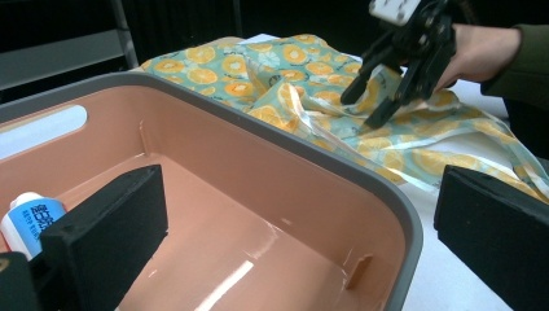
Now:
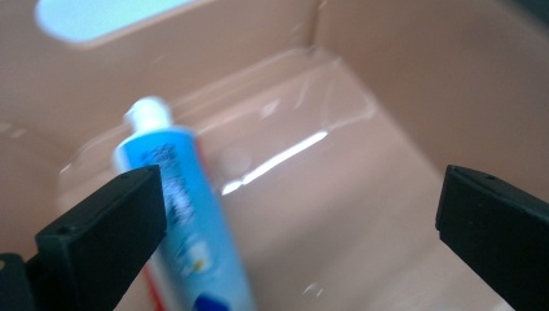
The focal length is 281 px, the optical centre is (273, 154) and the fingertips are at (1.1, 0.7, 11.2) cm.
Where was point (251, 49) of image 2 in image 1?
[104, 159]
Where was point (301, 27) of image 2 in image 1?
[135, 143]
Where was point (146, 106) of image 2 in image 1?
[25, 194]
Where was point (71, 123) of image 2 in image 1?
out of view
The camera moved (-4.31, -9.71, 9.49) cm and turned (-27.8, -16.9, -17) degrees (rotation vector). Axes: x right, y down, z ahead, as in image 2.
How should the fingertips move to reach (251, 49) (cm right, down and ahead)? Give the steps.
Match in image 1: (104, 159)
Lens distortion: small
Corrected for the turn = (104, 159) rotated by (27.8, 16.9, 17) degrees = (213, -20)
Disparity in y = -20 − 49 = -69 px
Pixels from centre = -20 − 154 = -174 px
Depth = (focal length × move down − pixels from centre × move ahead) / disparity = (281 × (-9.71) − (-174) × 9.49) / (-69) = (-2728.51 − (-1651.26)) / (-69) = -1077.25 / (-69) = 15.6 cm
Right of the camera = (x − centre x) × depth / focal length = (251 − 273) × 15.6 / 281 = -1.2 cm
Down from the camera = (y − centre y) × depth / focal length = (49 − 154) × 15.6 / 281 = -5.8 cm
Offset = (right, down, depth) − fingertips = (-1.2, -5.8, 15.6) − (1.1, 0.7, 11.2) = (-2.3, -6.5, 4.4) cm
Is that point where the fingertips would close? no
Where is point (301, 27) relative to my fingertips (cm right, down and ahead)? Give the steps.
Match in image 1: (135, 143)
Lens distortion: small
Corrected for the turn = (135, 143) rotated by (27.8, 16.9, 17) degrees = (244, -32)
Disparity in y = -32 − 27 = -59 px
Pixels from centre = -32 − 154 = -186 px
Depth = (focal length × move down − pixels from centre × move ahead) / disparity = (281 × (-9.71) − (-186) × 9.49) / (-59) = (-2728.51 − (-1765.14)) / (-59) = -963.37 / (-59) = 16.3 cm
Right of the camera = (x − centre x) × depth / focal length = (301 − 273) × 16.3 / 281 = 1.6 cm
Down from the camera = (y − centre y) × depth / focal length = (27 − 154) × 16.3 / 281 = -7.4 cm
Offset = (right, down, depth) − fingertips = (1.6, -7.4, 16.3) − (1.1, 0.7, 11.2) = (0.5, -8.1, 5.1) cm
Is that point where the fingertips would close? no
